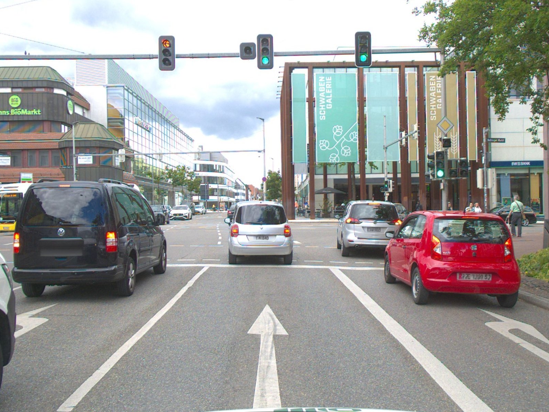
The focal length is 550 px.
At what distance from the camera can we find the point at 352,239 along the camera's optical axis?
53.2ft

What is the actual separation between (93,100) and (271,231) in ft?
220

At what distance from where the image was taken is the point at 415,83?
47.7 m

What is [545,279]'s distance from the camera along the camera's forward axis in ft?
33.0

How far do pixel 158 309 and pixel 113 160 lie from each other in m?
50.6

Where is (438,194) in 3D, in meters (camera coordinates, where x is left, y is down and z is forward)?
(-18.23, -1.22, 61.13)

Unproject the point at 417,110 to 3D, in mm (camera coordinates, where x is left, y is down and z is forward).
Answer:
(-12398, -7928, 47724)

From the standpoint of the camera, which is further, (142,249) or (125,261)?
(142,249)

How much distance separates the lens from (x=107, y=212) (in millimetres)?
8648

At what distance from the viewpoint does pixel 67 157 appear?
54972 mm

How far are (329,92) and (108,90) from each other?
38781 millimetres

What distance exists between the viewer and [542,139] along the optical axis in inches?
591

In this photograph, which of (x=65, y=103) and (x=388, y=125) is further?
(x=65, y=103)

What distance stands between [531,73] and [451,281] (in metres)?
8.63

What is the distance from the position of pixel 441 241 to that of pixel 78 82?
242ft

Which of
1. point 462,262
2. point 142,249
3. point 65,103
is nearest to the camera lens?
point 462,262

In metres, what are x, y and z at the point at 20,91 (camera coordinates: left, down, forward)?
(27.74, -11.90, 61.05)

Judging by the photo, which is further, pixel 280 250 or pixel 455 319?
pixel 280 250

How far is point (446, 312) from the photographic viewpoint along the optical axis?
8080 mm

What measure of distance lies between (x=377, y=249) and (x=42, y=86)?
53940 millimetres

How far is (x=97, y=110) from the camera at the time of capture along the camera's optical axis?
245ft

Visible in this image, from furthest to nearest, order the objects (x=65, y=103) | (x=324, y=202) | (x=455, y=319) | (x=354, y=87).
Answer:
(x=65, y=103), (x=324, y=202), (x=354, y=87), (x=455, y=319)

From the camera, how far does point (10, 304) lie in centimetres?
403
